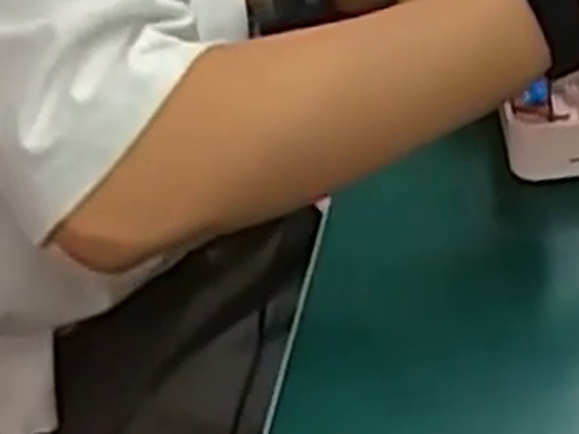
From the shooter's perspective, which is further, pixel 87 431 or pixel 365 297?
pixel 87 431

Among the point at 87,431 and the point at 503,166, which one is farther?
the point at 87,431

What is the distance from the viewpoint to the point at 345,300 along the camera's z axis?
58.3 cm

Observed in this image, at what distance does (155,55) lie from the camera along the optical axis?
485 millimetres

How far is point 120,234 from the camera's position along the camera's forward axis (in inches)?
19.36

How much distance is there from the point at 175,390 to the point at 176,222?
0.251 m

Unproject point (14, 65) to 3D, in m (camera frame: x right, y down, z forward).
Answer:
(-0.109, -0.063, 0.485)

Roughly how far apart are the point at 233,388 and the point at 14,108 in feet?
0.902

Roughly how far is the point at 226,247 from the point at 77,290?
109 millimetres

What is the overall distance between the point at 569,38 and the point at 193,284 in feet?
1.103

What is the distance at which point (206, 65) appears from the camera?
47.7 centimetres

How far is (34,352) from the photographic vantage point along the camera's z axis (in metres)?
0.739

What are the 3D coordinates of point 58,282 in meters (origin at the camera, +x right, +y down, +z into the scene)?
(-0.122, 0.035, 0.648)

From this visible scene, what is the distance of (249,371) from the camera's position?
0.702m

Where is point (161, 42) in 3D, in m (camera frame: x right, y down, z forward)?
(-0.053, -0.076, 0.497)

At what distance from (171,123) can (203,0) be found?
312 mm

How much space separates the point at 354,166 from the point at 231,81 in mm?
66

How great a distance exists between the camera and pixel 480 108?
0.484m

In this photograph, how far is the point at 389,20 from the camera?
1.591 ft

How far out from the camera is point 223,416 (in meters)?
0.678
